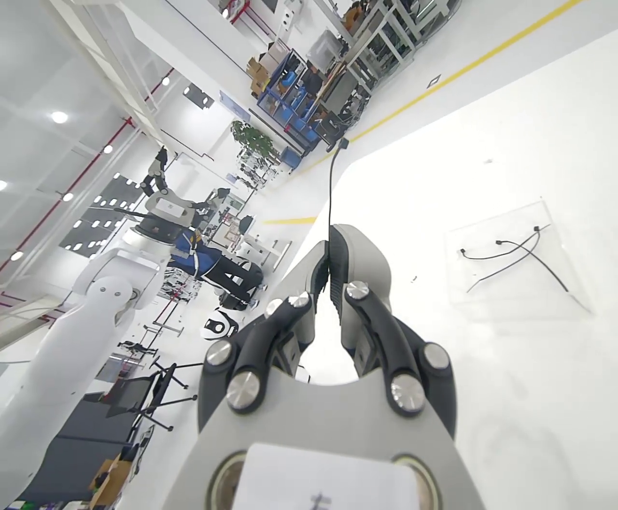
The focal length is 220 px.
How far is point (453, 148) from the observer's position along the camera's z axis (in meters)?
0.393

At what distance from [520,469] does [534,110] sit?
40.4 cm

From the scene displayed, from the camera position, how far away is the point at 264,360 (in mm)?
64

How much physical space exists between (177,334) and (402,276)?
5437 millimetres

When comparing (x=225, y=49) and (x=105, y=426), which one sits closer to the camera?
(x=105, y=426)

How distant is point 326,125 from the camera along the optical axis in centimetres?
392.4

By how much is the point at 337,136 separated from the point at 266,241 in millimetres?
2380

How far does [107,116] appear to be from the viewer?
190.37 inches

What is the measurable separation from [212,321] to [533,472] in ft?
9.941

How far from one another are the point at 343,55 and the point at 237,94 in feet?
6.857

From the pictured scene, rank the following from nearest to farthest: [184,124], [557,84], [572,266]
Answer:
[572,266] < [557,84] < [184,124]

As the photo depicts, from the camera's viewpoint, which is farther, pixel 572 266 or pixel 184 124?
pixel 184 124

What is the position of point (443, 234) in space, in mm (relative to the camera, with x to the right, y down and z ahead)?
(168, -5, 310)

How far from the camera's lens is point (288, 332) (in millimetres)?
78

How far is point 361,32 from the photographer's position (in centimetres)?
330.9

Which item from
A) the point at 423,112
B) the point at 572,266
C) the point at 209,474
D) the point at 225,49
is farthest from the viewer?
the point at 225,49

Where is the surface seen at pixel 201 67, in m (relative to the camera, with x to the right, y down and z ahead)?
(-2.255, -3.042, 3.829)

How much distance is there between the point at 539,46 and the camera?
1345 mm

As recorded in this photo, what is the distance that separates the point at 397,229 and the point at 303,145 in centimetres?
508.4

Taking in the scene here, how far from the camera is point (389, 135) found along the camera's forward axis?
7.886ft

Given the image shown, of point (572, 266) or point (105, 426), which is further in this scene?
point (105, 426)

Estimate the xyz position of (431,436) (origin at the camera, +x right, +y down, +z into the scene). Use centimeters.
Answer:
(2.4, 4.5, 4.9)

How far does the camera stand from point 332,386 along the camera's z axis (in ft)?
0.191
